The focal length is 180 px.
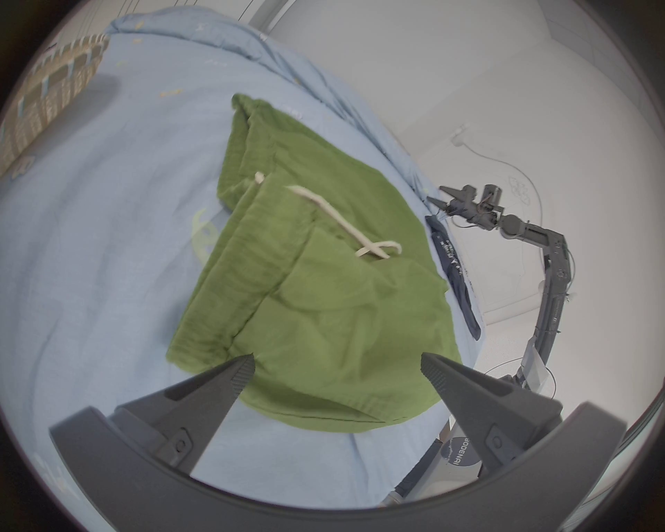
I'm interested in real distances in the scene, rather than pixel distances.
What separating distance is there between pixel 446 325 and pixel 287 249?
1.365ft

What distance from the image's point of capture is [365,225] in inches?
9.83

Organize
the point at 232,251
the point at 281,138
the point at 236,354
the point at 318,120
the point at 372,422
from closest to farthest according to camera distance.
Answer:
the point at 232,251 < the point at 236,354 < the point at 372,422 < the point at 281,138 < the point at 318,120

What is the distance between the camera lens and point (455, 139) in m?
1.074

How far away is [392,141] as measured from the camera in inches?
23.95

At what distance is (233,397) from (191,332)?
0.134 feet

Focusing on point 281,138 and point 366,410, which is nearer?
point 366,410

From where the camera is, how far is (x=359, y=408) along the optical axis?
13.1 centimetres

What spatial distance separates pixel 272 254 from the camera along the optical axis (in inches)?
3.09

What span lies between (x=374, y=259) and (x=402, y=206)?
0.885 feet

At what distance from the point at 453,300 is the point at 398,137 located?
1.875 meters

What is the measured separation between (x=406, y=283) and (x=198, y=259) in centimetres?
25.0

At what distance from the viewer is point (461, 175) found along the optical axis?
3.416ft

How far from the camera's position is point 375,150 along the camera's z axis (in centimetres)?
59.2

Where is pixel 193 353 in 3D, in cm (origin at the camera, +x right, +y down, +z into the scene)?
(-7.7, 4.9, 7.9)

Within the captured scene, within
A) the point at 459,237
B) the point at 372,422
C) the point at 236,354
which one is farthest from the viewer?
the point at 459,237

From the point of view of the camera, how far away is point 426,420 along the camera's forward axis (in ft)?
0.652

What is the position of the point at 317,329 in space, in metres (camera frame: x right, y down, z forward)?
(-0.009, 0.036, 0.101)

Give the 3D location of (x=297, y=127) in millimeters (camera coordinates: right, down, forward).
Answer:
(-54, -218, 237)

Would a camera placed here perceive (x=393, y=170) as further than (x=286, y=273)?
Yes

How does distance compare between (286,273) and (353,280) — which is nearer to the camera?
(286,273)

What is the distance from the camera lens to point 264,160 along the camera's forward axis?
0.142 m

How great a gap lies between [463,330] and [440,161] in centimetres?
135.4
